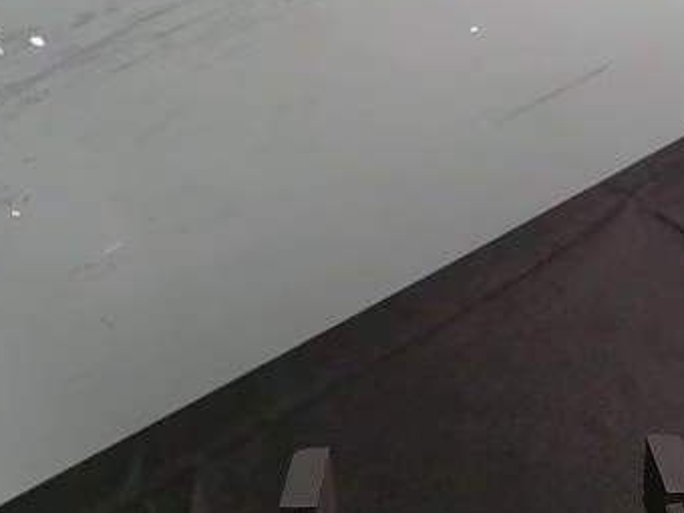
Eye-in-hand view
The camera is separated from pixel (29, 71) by 63.0 cm.
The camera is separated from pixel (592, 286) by 46.3 cm.
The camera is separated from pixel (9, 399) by 72.6 cm.
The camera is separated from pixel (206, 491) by 48.6 cm.
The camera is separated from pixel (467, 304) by 51.1 cm.
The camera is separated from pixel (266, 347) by 71.8 cm.
